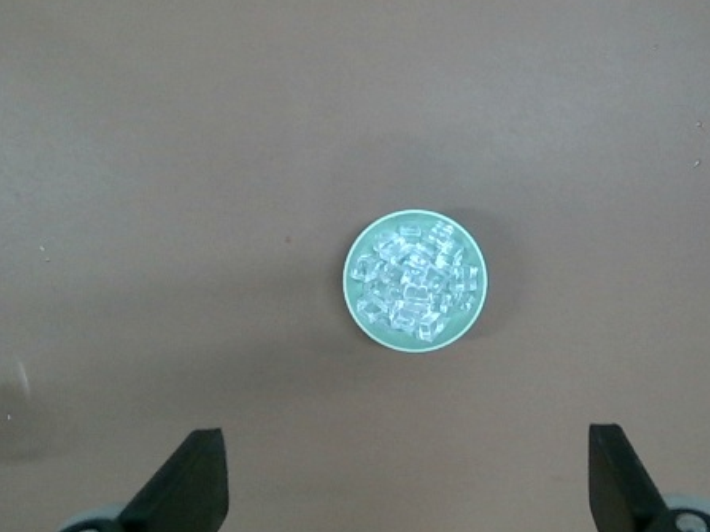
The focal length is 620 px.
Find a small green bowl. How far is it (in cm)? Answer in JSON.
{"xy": [461, 323], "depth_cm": 58.2}
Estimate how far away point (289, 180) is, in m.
0.617
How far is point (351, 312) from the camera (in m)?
0.575
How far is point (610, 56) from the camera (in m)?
0.612
